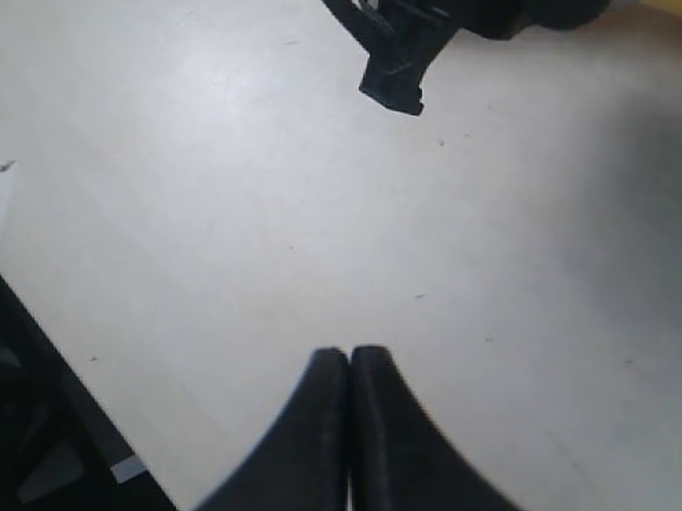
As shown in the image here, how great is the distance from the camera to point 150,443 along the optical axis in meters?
0.377

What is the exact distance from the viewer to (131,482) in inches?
21.24

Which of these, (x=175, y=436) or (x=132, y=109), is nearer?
(x=175, y=436)

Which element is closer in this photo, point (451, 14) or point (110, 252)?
point (451, 14)

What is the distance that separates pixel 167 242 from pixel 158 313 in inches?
1.68

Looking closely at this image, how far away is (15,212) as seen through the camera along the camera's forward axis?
0.454 m

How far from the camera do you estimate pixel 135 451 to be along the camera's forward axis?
0.379 m

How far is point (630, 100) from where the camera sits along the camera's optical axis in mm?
330

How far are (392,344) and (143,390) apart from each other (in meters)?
0.146

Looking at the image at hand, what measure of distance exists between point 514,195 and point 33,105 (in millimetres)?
339

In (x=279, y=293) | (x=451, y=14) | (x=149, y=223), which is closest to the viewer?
(x=451, y=14)

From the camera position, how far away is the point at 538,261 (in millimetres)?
327

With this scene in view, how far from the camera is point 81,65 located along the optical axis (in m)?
0.468

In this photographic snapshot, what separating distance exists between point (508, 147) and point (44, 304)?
0.293 m

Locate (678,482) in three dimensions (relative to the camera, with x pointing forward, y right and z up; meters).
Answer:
(0.286, 0.139, -0.093)

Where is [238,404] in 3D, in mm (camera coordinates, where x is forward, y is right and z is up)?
(364, -54, -78)

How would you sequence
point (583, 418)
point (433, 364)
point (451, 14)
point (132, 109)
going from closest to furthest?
point (451, 14) → point (583, 418) → point (433, 364) → point (132, 109)

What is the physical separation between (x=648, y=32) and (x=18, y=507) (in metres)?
0.555

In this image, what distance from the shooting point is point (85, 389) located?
0.403 m

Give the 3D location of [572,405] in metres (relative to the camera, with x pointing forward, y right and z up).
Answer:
(0.307, 0.103, -0.067)

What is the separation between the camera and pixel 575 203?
327 millimetres

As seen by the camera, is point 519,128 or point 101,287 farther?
point 101,287

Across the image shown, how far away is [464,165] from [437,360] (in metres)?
0.102
